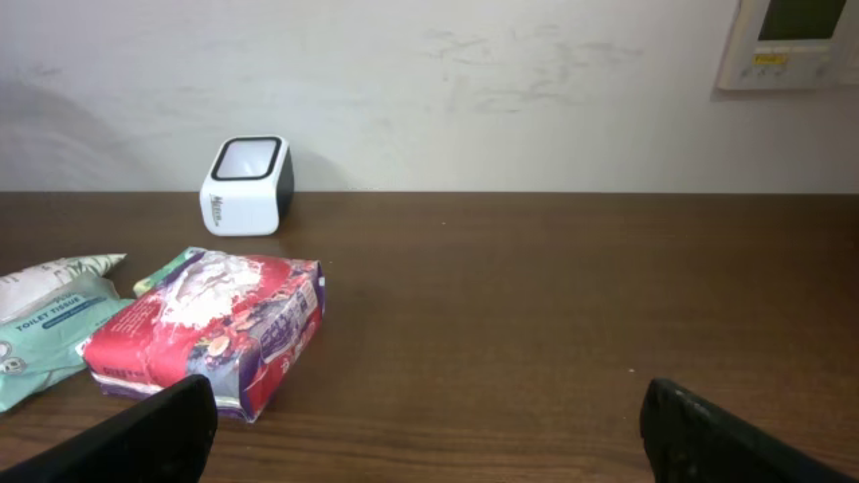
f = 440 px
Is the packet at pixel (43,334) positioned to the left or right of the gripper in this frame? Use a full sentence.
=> With the gripper as reference, the packet at pixel (43,334) sits to the left.
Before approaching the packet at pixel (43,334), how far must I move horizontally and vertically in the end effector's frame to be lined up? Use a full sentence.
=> The alignment correction needed for the packet at pixel (43,334) in the gripper's frame is 27.9 cm left and 12.2 cm down.
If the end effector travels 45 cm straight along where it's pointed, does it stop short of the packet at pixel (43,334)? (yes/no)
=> No.
